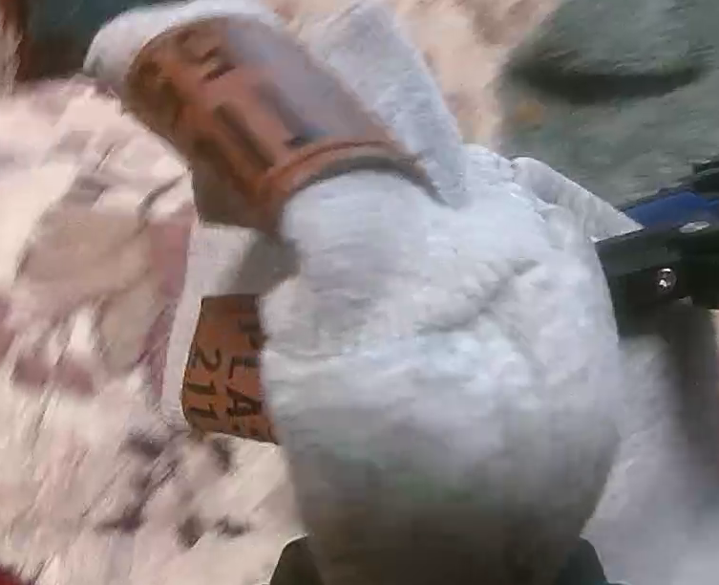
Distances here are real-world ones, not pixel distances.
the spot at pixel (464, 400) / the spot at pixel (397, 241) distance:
0.022 m
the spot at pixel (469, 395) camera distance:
0.066 m
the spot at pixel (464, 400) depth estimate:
0.066 m
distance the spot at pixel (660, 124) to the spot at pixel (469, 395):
0.444 m
